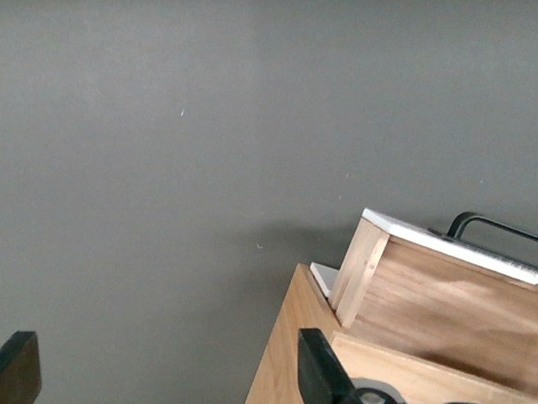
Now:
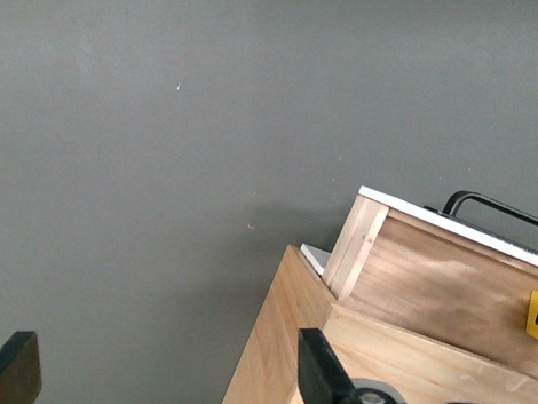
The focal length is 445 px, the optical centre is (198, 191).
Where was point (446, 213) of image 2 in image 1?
[451, 236]
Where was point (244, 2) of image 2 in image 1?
[244, 26]
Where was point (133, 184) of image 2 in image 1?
[142, 209]
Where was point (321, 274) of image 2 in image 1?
[327, 296]
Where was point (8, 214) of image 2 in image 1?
[25, 241]
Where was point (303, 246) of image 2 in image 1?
[313, 265]
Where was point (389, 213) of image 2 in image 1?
[391, 239]
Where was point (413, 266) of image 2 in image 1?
[421, 287]
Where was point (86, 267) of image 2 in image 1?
[101, 289]
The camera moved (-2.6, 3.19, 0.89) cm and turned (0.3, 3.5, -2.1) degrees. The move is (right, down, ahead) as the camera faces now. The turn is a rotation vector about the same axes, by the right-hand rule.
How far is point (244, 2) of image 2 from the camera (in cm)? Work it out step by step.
Match in image 1: (244, 26)
Lens distortion: small
Corrected for the turn = (244, 26) rotated by (-0.3, -3.5, 2.1) degrees = (223, 31)
Shift in y = 31 - 2 = 29 px
Pixels from centre = 31 - 191 = -160 px
Depth = (focal length × move down - pixels from centre × move ahead) / shift = (445 × 3.19 - (-160) × 0.89) / 29 = (1419.55 - (-142.4)) / 29 = 1561.95 / 29 = 53.9 cm
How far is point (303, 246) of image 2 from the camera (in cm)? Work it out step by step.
Match in image 1: (313, 265)
Lens distortion: small
Corrected for the turn = (313, 265) rotated by (-0.3, -3.5, 2.1) degrees = (282, 270)
Shift in y = 270 - 246 = 24 px
Pixels from centre = 270 - 191 = 79 px
Depth = (focal length × move down - pixels from centre × move ahead) / shift = (445 × 3.19 - 79 × 0.89) / 24 = (1419.55 - 70.31) / 24 = 1349.24 / 24 = 56.2 cm
